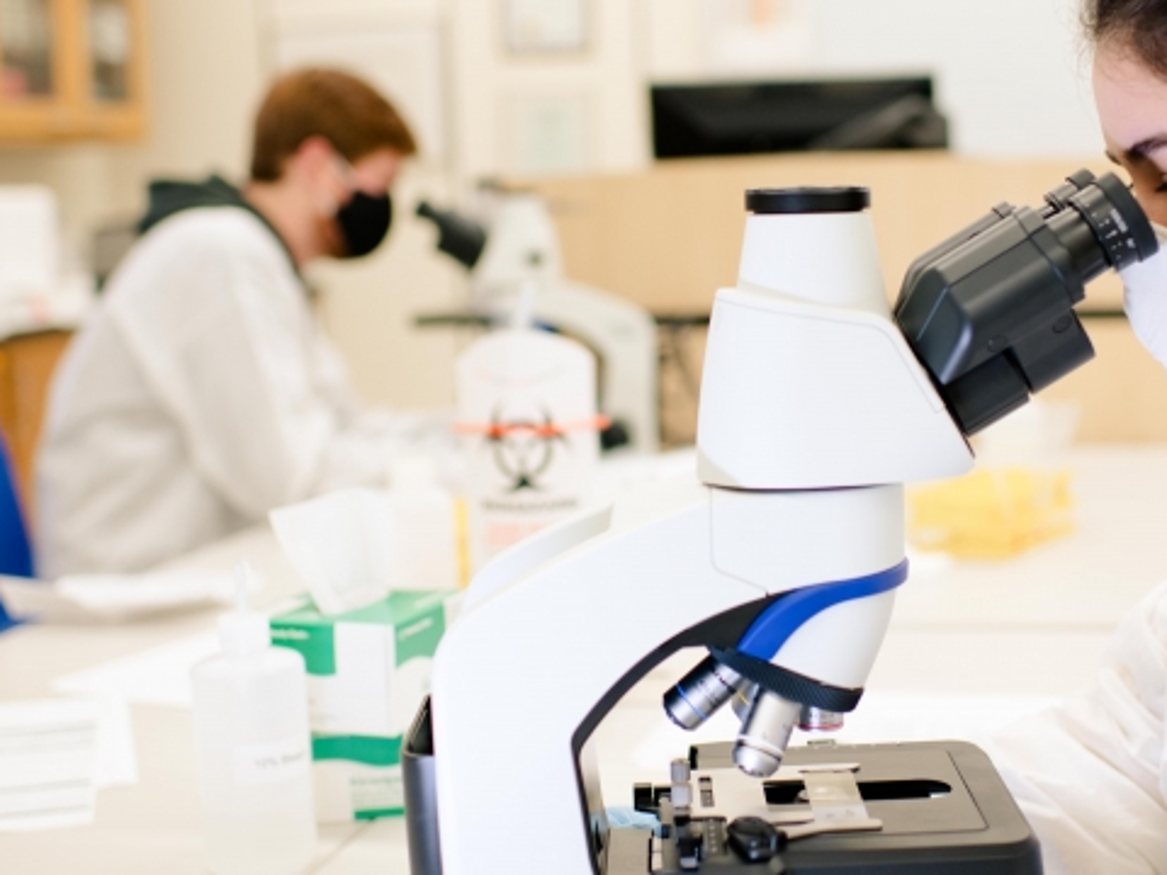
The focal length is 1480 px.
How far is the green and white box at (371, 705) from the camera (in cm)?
98.4
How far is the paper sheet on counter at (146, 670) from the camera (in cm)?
135.7
